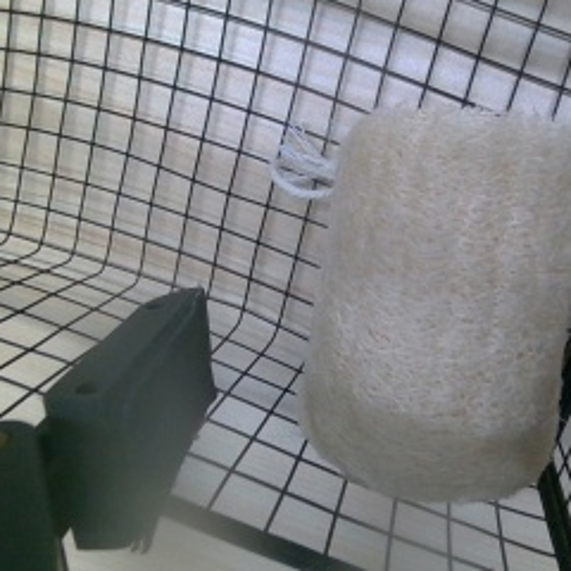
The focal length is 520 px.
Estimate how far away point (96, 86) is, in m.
0.17
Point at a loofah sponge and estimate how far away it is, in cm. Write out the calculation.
Position in the image: (448, 296)
Edges: (435, 108), (435, 500)
Apparent size = 500 − 108 = 392 px
True size ≈ 8.0 cm
Depth = focal length × true size / apparent size = 520 × 8.0 / 392 = 10.6 cm
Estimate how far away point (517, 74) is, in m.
0.14
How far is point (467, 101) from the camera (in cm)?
15.0
